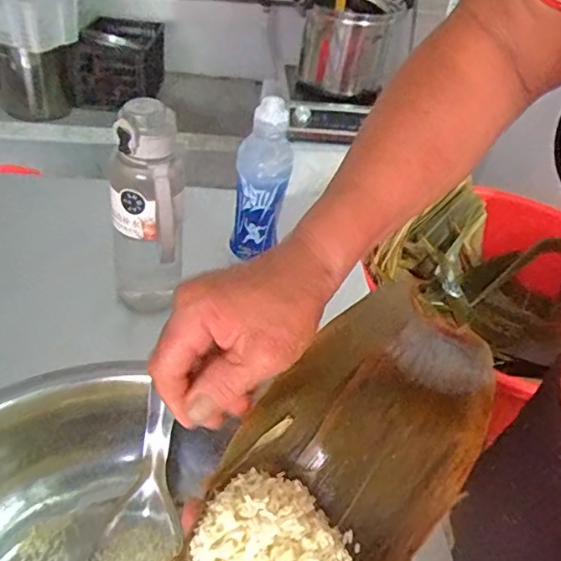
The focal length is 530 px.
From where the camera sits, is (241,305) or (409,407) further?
(409,407)

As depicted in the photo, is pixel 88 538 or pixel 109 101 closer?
pixel 88 538

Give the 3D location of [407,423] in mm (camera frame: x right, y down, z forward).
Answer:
(68, 77, 289)

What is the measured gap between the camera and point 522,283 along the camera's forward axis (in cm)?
104.6

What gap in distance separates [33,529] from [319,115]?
3.787 ft

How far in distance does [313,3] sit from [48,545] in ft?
4.18

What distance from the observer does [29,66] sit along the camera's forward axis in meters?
1.96

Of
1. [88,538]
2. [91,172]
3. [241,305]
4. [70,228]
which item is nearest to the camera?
[241,305]

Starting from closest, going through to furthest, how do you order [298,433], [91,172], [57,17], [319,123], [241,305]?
1. [241,305]
2. [298,433]
3. [319,123]
4. [91,172]
5. [57,17]

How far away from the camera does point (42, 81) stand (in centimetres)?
199.3

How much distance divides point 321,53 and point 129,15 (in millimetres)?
1385

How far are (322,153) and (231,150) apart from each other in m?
0.57

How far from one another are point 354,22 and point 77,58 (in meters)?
1.17

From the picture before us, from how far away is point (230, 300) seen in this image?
262mm

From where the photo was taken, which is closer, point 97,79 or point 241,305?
point 241,305

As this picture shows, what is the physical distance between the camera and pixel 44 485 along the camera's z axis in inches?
16.37

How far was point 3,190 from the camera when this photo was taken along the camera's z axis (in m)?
0.80

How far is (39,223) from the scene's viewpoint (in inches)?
29.81

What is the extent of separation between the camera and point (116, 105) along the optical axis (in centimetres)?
209.8

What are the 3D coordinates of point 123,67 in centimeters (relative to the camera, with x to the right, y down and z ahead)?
(-63.1, -85.5, 209.8)

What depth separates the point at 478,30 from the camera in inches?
12.18

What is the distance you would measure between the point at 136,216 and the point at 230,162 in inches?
53.09

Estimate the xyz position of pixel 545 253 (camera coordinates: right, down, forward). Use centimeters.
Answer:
(49.7, -5.0, 103.1)
